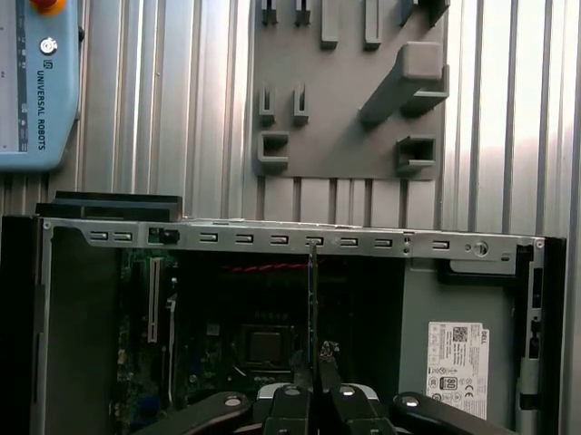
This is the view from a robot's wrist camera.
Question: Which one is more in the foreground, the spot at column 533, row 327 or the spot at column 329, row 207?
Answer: The spot at column 533, row 327, it seems.

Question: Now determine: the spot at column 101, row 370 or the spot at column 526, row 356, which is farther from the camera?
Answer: Probably the spot at column 101, row 370.

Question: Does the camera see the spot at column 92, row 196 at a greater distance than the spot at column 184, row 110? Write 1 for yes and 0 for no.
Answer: 0

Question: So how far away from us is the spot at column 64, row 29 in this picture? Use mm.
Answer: Approximately 354 mm.

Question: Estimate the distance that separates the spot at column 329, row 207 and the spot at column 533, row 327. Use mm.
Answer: The distance is about 219 mm.

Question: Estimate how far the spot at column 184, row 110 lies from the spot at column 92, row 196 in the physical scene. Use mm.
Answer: Somewhere around 172 mm.

